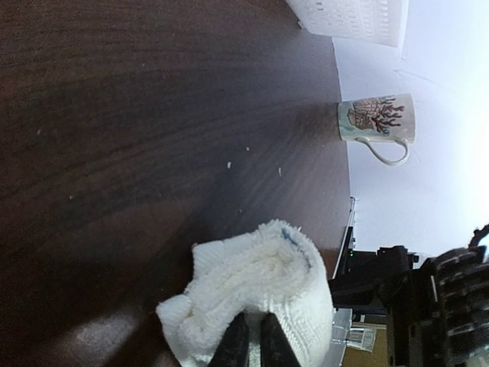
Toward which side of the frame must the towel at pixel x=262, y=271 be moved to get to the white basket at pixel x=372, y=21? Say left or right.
right
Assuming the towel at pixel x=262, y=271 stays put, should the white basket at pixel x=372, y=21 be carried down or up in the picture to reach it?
down
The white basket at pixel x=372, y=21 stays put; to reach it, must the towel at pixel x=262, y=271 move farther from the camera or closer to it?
farther
